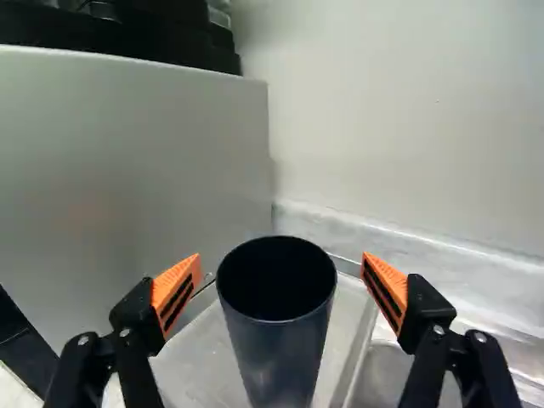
Can you tell how far the tray located at [200, 361] is from the camera?
A) 0.546 meters
B) 0.248 meters
C) 0.368 meters
Answer: B
Can you tell how far the surface at [138, 123] is from the camera?
A) 0.061 meters
B) 0.109 meters
C) 0.343 meters
D) 0.193 meters
Answer: D
Can you tell how far the surface at [119, 318] is from the camera?
A) 0.035 meters
B) 0.163 meters
C) 0.098 meters
D) 0.058 meters
Answer: C
Can you tell how far the surface at [350, 148] is from the camera?
A) 1.632 meters
B) 3.475 meters
C) 0.766 meters
D) 0.360 meters
Answer: D
Can you tell how far the surface at [265, 194] is from the camera?
A) 0.078 meters
B) 0.399 meters
C) 0.232 meters
D) 0.134 meters
Answer: B
Can you tell how far the surface at [247, 164] is from the camera?
A) 0.222 meters
B) 0.147 meters
C) 0.335 meters
Answer: C
Range to the surface at [151, 111]?
A) 0.200 meters
B) 0.097 meters
C) 0.413 meters
Answer: A
